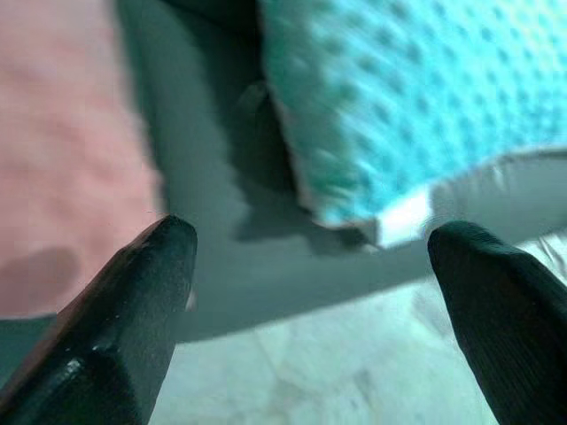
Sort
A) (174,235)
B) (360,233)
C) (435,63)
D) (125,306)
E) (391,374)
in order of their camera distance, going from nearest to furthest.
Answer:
(125,306) → (174,235) → (435,63) → (360,233) → (391,374)

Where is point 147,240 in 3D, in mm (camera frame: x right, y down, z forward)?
(-31, 6, 82)

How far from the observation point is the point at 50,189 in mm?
177

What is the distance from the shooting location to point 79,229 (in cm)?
18.1

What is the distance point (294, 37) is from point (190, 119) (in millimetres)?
85

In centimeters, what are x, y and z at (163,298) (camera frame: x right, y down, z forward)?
(-2.6, 1.8, 7.6)

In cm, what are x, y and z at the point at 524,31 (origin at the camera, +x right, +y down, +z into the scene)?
(17.0, -12.9, 25.4)

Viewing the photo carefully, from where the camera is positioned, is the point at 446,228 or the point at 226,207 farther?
the point at 226,207

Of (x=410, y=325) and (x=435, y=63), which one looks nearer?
(x=435, y=63)

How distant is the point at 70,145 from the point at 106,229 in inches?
1.88

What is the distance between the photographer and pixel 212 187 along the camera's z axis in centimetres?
23.6

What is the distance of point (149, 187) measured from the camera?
0.214 meters

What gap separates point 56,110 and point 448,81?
0.741 ft

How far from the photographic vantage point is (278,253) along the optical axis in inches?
10.25

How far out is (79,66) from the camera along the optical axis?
20.0 cm

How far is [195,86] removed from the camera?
0.803ft

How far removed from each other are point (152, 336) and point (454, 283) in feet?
0.237

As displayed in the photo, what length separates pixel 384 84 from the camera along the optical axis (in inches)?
8.15

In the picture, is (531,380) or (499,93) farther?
(499,93)

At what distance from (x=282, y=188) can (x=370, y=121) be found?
80 mm

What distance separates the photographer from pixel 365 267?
1.046ft

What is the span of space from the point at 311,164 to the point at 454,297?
15.0 cm

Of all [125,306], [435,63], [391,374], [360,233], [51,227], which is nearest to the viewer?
[125,306]
